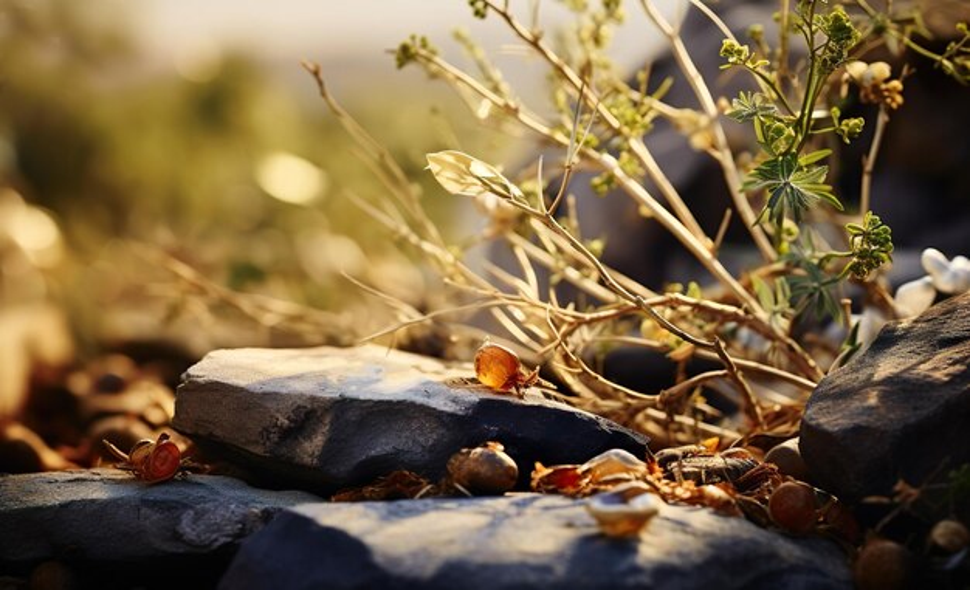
How wide must the gripper open to fit around the seed pod at 151,459?
[1] 0.7 in
[2] 3.1 in
[3] 6.3 in
[4] 1.5 in
-> [1] 0.7 in
What's the span of the seed pod at 151,459 along its longest direction?
[1] 1.1 in
[2] 2.3 in
[3] 0.5 in
[4] 0.3 in
-> [1] 1.1 in
For a 3 in opening, is the green leaf at 791,188 narrow enough?
[1] No
[2] Yes
-> [2] Yes
From the gray rock at 368,415, how far is the seed pod at 151,459?
[1] 2.0 in
[2] 3.3 in
-> [2] 3.3 in
